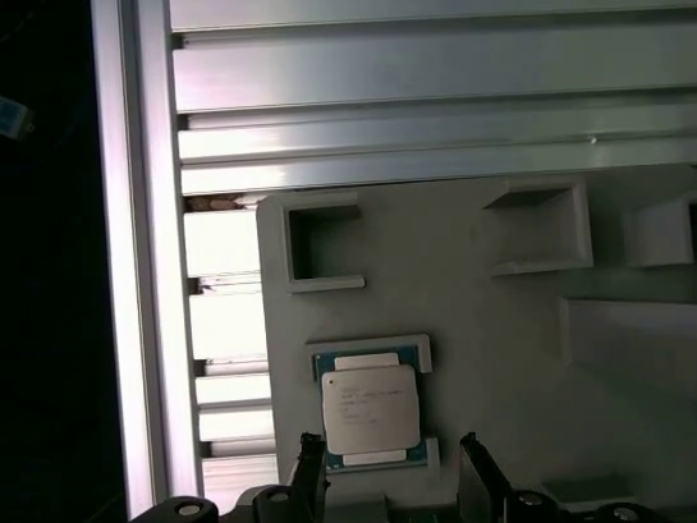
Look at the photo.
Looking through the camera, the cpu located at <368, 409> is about 0.222 m away.
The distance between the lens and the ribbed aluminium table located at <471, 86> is 0.251 m.
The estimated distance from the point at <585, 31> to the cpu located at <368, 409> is 0.212 m.
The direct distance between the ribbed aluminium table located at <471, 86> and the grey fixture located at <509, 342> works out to 0.126 m.
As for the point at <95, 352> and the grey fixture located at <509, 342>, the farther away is the point at <95, 352>.
